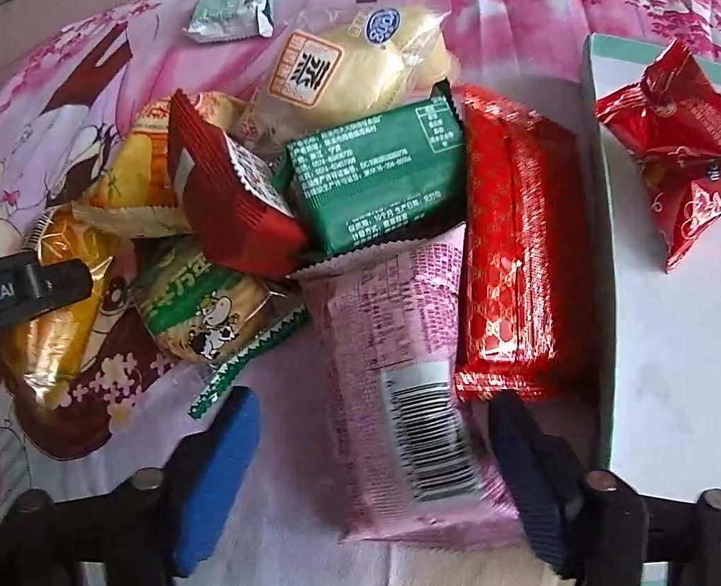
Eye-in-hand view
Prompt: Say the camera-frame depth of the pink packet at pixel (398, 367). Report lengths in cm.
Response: 12.2 cm

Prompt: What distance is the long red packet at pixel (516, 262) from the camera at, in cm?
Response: 13.5 cm

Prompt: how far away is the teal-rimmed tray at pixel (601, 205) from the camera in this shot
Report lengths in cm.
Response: 14.1 cm

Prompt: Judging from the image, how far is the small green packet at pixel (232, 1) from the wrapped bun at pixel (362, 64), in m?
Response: 0.146 m

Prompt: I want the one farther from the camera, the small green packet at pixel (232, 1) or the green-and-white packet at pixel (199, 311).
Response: the small green packet

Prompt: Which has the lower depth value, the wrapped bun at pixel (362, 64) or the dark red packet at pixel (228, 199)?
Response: the dark red packet

